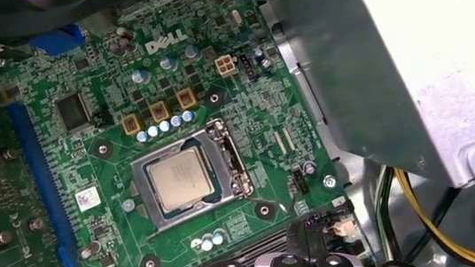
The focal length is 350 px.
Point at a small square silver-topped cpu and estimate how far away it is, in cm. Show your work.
Location: (180, 178)
Edges: (155, 190), (206, 170)
Apparent span = √((206 - 155)² + (190 - 170)²) = 55 px
Physical span ≈ 3.2 cm
Distance from the camera = focal length × physical span / apparent span = 350 × 3.2 / 55 = 20.4 cm
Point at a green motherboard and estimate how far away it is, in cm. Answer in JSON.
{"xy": [178, 138], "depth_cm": 21.4}
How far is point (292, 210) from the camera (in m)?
0.21
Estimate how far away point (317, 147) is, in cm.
21.8
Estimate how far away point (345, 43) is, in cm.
11.1
